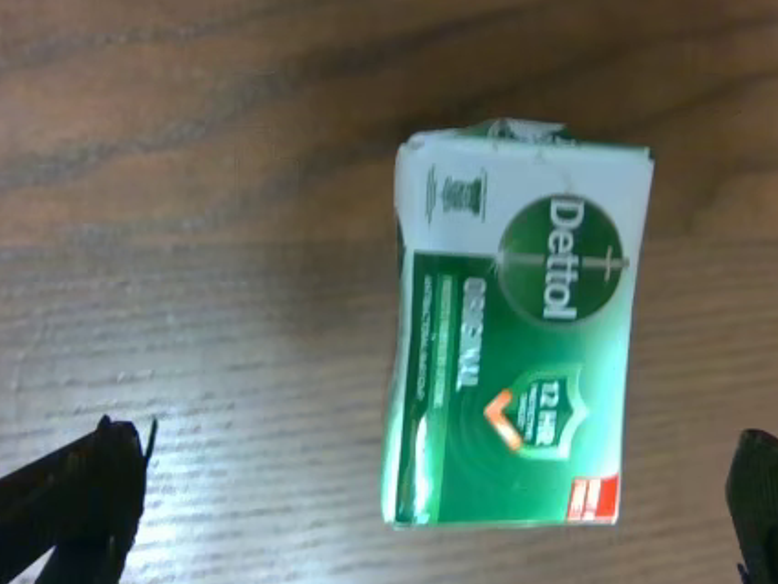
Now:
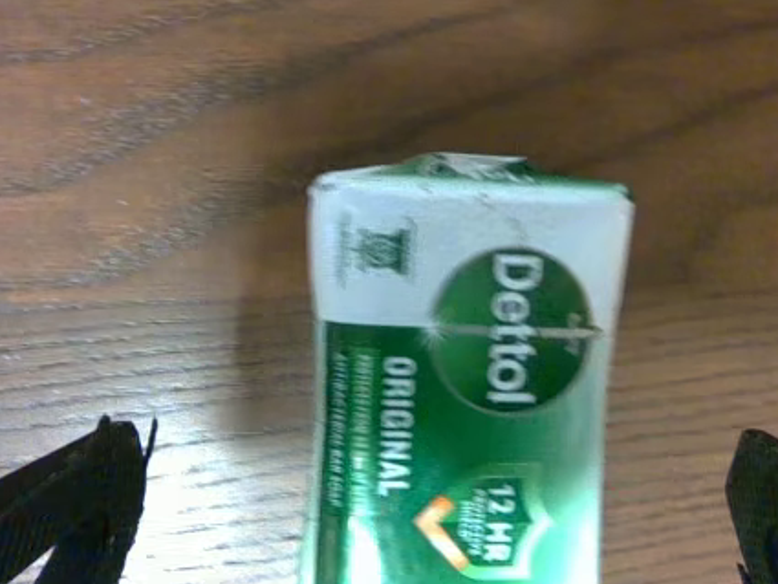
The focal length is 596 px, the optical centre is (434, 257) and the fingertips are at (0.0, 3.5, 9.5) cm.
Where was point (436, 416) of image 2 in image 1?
[501, 326]
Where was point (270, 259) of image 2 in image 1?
[348, 207]
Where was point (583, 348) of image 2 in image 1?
[614, 275]
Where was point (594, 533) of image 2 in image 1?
[618, 421]
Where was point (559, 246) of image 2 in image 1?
[598, 194]
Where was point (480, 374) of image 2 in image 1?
[537, 293]
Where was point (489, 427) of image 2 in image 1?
[542, 335]
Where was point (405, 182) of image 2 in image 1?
[478, 141]
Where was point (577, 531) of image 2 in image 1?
[606, 420]
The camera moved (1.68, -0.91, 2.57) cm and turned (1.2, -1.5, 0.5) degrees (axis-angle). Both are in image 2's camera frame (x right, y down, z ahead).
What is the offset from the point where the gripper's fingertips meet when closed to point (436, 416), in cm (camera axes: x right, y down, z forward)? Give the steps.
Match in image 1: (501, 326)
Lens distortion: small
Without the rotation = (501, 326) rotated by (-1.2, 1.5, -0.5) degrees = (518, 338)
Parallax in x = 518 − 436 = 82 px
Pixels from centre = 518 − 434 = 84 px
Depth = (focal length × move right − pixels from centre × move ahead) ÷ parallax = (596 × 1.68 − 84 × 2.57) ÷ 82 = (1001.28 − 215.88) ÷ 82 = 785.4 ÷ 82 = 9.6 cm
Right of the camera = (x − centre x) × depth ÷ focal length = (436 − 434) × 9.6 ÷ 596 = 0.0 cm
Down from the camera = (y − centre y) × depth ÷ focal length = (416 − 257) × 9.6 ÷ 596 = 2.6 cm
Offset = (right, down, depth) − fingertips = (0.0, 2.6, 9.6) − (0.0, 3.5, 9.5) = (0.0, -0.9, 0.1) cm
Between the fingers? yes
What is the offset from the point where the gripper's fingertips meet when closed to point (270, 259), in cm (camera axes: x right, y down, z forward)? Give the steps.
Match in image 1: (348, 207)
Lens distortion: small
Without the rotation = (348, 207) rotated by (-1.2, 1.5, -0.5) degrees = (364, 220)
Parallax in x = 364 − 270 = 94 px
Pixels from centre = 364 − 434 = -70 px
Depth = (focal length × move right − pixels from centre × move ahead) ÷ parallax = (596 × 1.68 − (-70) × 2.57) ÷ 94 = (1001.28 − (-179.9)) ÷ 94 = 1181.18 ÷ 94 = 12.6 cm
Right of the camera = (x − centre x) × depth ÷ focal length = (270 − 434) × 12.6 ÷ 596 = -3.5 cm
Down from the camera = (y − centre y) × depth ÷ focal length = (259 − 257) × 12.6 ÷ 596 = 0.0 cm
Offset = (right, down, depth) − fingertips = (-3.5, 0.0, 12.6) − (0.0, 3.5, 9.5) = (-3.5, -3.5, 3.1) cm
Between the fingers? no
